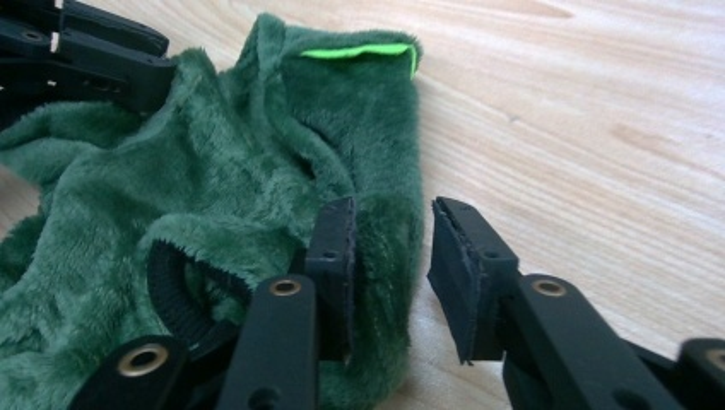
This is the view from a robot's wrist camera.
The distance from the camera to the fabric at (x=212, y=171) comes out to 6 in.
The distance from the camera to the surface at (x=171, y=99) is 6 in.
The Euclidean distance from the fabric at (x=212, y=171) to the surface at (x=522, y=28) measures 6 in.
